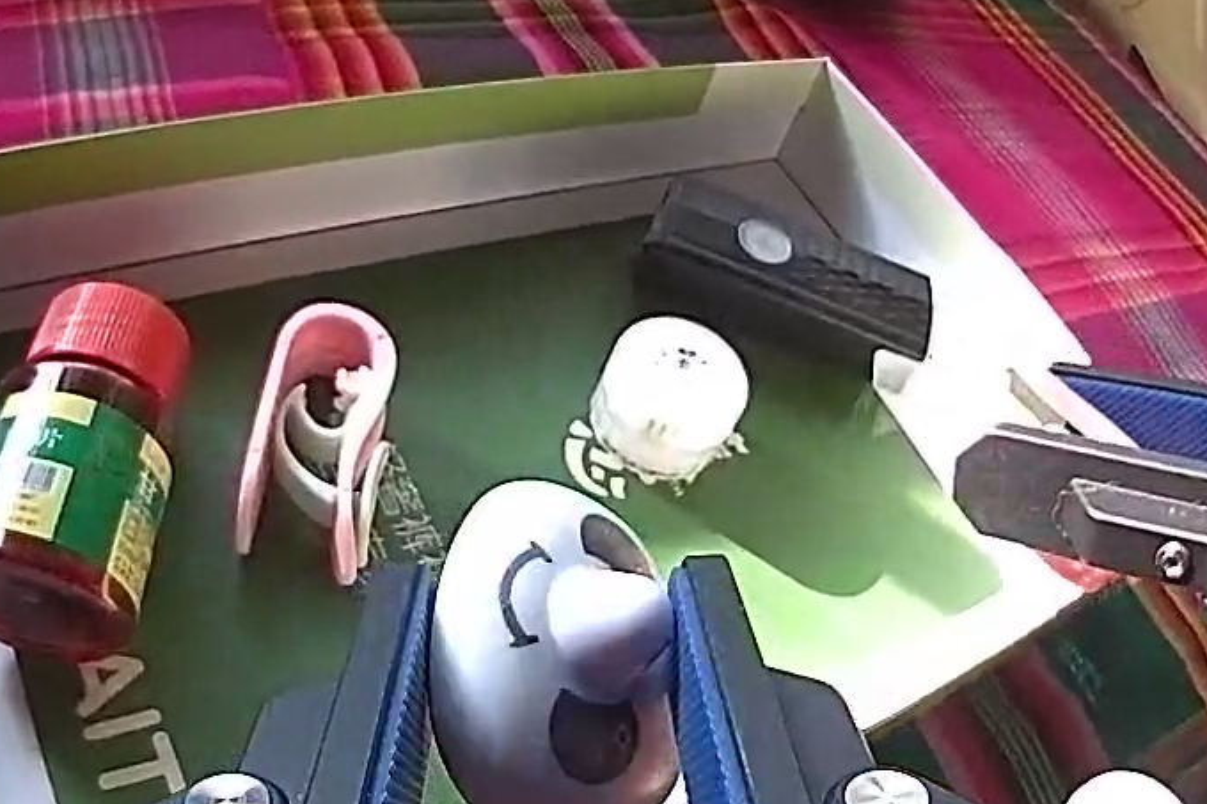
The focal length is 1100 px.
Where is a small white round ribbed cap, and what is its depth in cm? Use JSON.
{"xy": [671, 409], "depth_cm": 19.9}
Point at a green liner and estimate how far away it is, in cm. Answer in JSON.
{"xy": [352, 169], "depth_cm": 21.9}
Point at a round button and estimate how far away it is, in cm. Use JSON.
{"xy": [762, 242], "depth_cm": 23.0}
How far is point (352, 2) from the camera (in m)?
0.297
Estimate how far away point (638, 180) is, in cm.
26.2
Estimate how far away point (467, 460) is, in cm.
20.1
